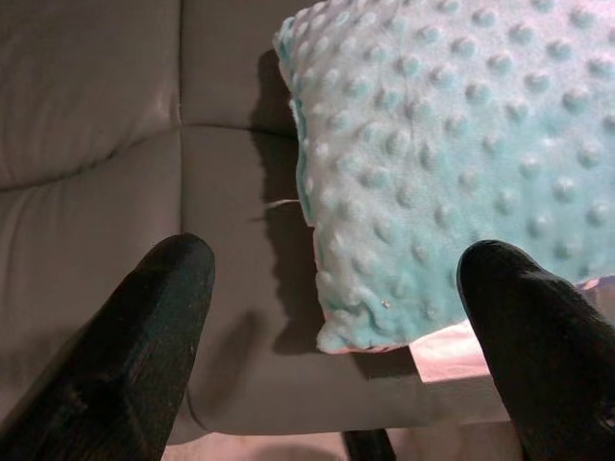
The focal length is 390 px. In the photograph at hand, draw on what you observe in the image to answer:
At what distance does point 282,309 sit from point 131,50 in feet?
0.921

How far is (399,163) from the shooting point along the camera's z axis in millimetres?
191

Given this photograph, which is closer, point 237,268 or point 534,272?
point 534,272

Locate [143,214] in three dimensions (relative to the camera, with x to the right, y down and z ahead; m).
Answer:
(-0.134, -0.013, 0.312)

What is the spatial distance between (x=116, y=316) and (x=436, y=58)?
0.194 meters

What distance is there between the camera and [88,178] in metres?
0.330

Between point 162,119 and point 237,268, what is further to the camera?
point 162,119

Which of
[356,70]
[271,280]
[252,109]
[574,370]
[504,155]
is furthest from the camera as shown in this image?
[252,109]

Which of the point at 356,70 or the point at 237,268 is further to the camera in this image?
the point at 237,268

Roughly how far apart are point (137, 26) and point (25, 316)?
273 millimetres

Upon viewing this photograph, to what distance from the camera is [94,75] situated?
0.353m

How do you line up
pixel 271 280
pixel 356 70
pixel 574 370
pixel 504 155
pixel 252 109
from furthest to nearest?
1. pixel 252 109
2. pixel 271 280
3. pixel 356 70
4. pixel 504 155
5. pixel 574 370

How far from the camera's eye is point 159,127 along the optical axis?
346 millimetres

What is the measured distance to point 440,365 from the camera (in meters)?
0.211

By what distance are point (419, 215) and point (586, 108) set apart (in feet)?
0.294

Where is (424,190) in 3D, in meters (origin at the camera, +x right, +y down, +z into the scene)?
(0.052, -0.019, 0.186)

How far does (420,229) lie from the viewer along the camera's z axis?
0.608 feet

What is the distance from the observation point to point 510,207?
180mm

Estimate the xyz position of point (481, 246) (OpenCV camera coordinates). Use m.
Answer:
(0.042, 0.004, 0.098)

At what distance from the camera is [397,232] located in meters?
0.188

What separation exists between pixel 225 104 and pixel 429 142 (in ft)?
0.707

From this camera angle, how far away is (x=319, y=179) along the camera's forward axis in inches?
8.37

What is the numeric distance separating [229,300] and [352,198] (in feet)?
0.426
